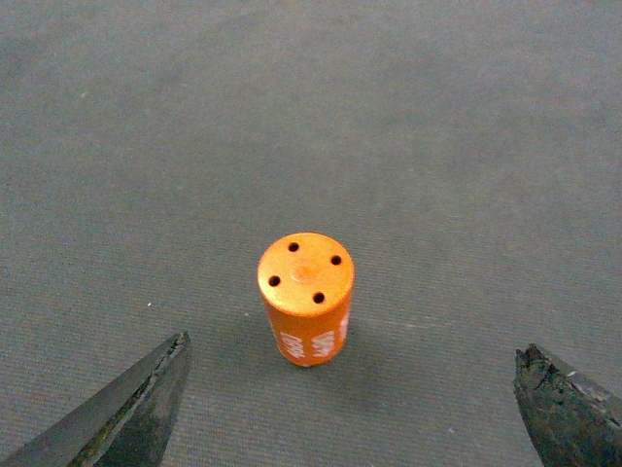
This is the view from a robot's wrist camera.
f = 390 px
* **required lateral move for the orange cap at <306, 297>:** Left
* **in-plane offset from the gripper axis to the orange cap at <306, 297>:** 14 mm to the left and 38 mm down
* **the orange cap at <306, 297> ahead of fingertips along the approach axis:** 62 mm
